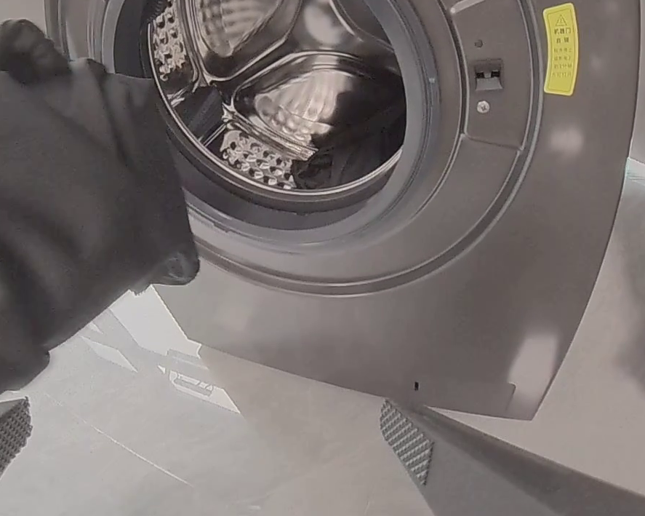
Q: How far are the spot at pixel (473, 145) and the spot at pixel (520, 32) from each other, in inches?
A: 3.4 inches
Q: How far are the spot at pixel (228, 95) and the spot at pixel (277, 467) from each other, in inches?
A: 24.4 inches
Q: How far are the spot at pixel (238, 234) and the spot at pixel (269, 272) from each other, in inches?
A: 2.5 inches
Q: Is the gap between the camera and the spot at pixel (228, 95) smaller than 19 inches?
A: no
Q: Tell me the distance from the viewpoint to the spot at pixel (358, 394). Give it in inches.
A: 23.7 inches
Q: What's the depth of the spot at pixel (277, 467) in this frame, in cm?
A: 52.9 centimeters
